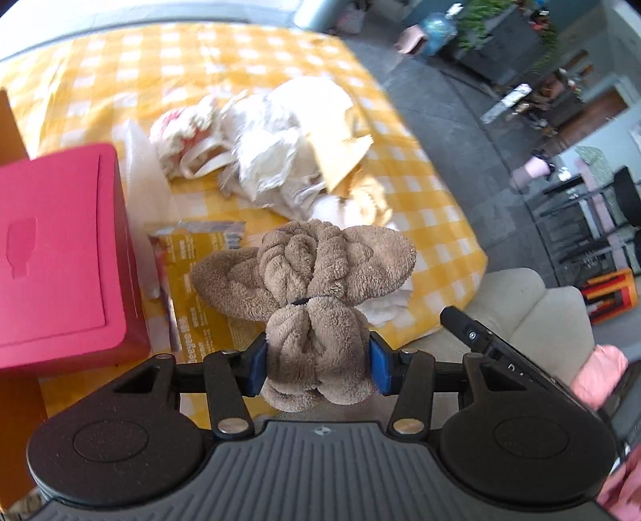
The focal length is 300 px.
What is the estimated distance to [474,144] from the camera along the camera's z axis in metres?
1.61

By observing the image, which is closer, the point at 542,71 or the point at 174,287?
the point at 174,287

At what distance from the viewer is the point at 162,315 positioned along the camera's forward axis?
0.22m

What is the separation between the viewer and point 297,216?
0.30 meters

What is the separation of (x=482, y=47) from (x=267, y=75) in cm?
272.7

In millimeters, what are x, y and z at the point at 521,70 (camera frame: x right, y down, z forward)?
(2302, -2285, 2306)

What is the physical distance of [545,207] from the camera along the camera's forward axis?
78.47 inches

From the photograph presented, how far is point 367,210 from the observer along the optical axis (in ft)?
0.89

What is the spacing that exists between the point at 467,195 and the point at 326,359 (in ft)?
4.74

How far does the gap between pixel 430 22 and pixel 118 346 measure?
2.73 metres

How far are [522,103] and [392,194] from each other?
4.09m

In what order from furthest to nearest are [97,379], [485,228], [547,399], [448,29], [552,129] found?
[552,129] → [448,29] → [485,228] → [97,379] → [547,399]

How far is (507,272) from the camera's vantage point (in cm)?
65.3

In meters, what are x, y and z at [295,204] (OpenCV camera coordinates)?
(-0.025, -0.061, 0.283)

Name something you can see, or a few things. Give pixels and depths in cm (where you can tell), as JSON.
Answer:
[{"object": "brown towel", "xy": [309, 273], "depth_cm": 14.3}, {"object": "yellow packet", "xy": [192, 277]}, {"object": "red box", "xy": [60, 249]}, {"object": "yellow checked cloth", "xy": [248, 52], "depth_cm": 37.6}, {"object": "crinkled white bag", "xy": [273, 156], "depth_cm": 24.3}]

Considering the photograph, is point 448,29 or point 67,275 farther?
point 448,29

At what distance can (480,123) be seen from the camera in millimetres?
1857

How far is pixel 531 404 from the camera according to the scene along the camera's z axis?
0.06 meters
